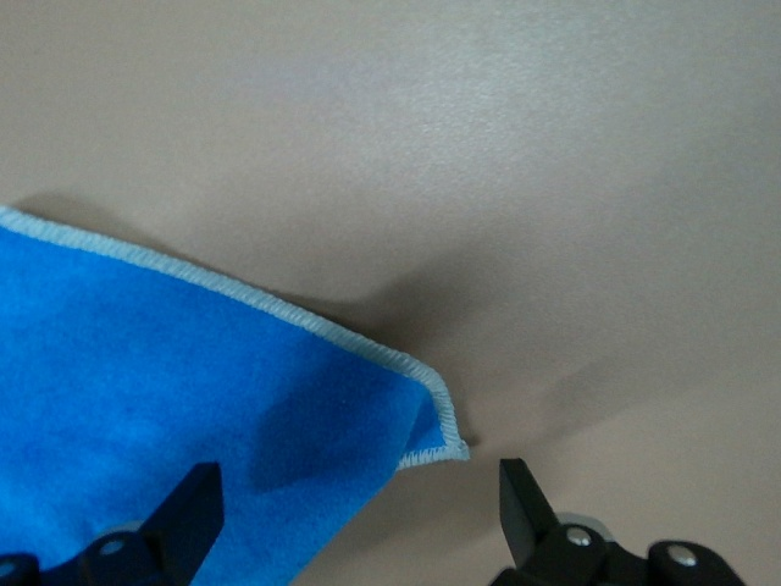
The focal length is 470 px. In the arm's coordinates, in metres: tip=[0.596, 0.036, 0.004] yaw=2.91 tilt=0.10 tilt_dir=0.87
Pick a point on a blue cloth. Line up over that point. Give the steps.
Blue cloth: pixel (148, 365)
Spot straight below the gripper: (362, 466)
Offset right in the image ≈ -0.075 m
Offset up in the image ≈ 0.035 m
Image right, in the arm's axes = (cos(yaw), sin(yaw)) = (cos(2.91), sin(2.91)) = (-0.973, 0.230)
Image up, in the arm's axes = (-sin(yaw), cos(yaw)) = (-0.230, -0.973)
Move = offset right · image right + offset up · image up = -0.075 · (-0.973, 0.230) + 0.035 · (-0.230, -0.973) = (0.065, -0.051) m
Target = tip + move = (0.596, 0.036) + (0.065, -0.051) = (0.661, -0.015) m
Length of the move = √(0.065² + (-0.051)²) = 0.083 m
Lined up before the move (within 0.02 m)? 0.083 ≥ 0.02, so no
